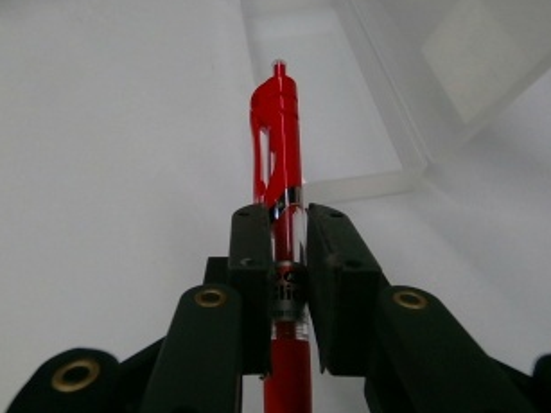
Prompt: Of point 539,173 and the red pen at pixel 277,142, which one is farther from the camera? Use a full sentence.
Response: Between the red pen at pixel 277,142 and point 539,173, the greater distance from the camera belongs to point 539,173.

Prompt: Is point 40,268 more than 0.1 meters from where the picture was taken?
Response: yes

